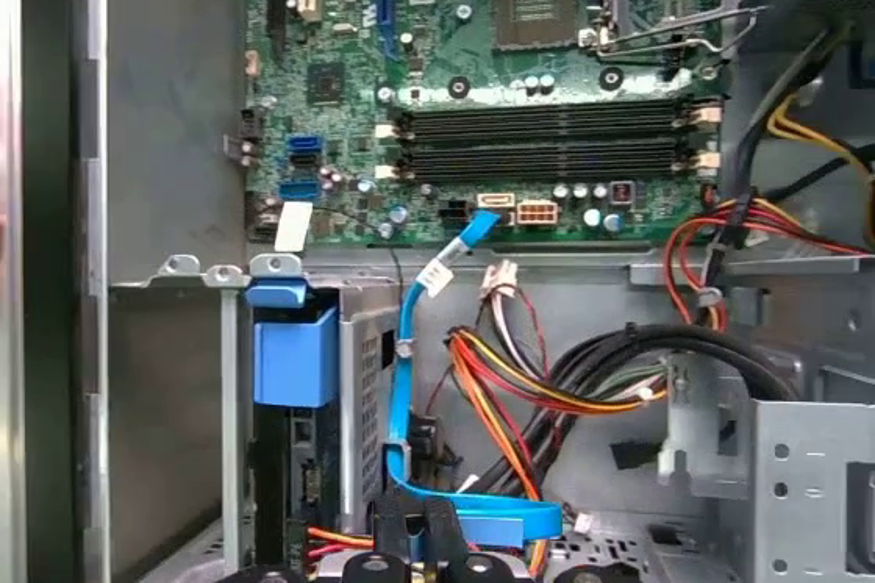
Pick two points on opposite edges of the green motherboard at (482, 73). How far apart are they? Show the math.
Real size ~ 24.1 cm
Edges: (247, 73), (721, 73)
Apparent size = 721 - 247 = 474 px
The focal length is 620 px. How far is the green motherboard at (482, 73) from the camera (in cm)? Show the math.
Distance = focal length * real size / apparent size = 620 * 24.1 / 474 = 31.5 cm
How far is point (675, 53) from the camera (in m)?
0.29
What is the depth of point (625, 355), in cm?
27.0
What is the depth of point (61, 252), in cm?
19.6
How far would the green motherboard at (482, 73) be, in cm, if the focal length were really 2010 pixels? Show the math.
Distance = focal length * real size / apparent size = 2010 * 24.1 / 474 = 102.2 cm
